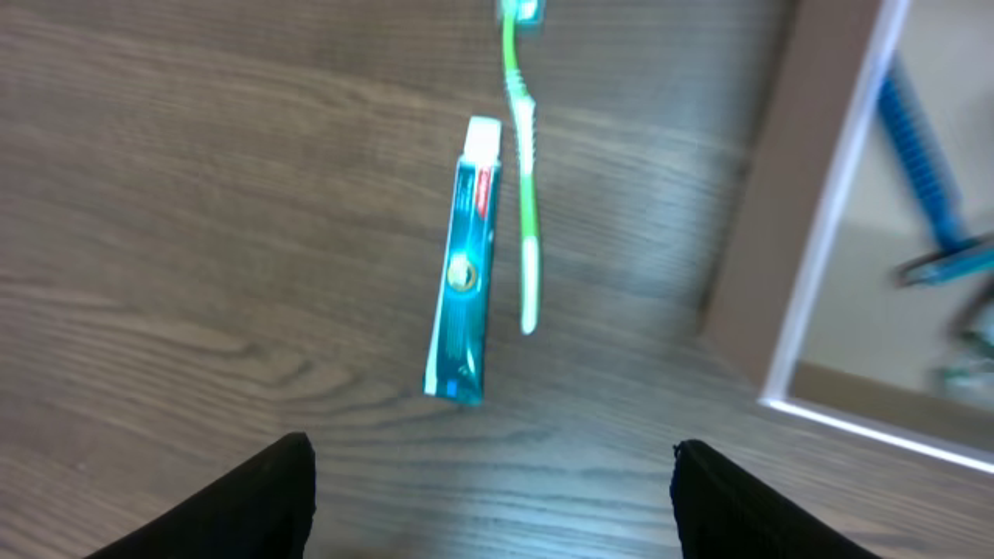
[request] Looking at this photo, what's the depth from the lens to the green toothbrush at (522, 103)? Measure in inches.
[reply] about 10.0 in
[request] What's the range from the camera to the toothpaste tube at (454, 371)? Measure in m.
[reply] about 0.264 m
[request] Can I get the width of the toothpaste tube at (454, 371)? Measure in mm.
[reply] about 23 mm
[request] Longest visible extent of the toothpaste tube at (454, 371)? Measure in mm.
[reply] about 146 mm
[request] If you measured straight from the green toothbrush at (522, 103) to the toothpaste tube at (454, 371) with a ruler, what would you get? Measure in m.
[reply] about 0.142 m
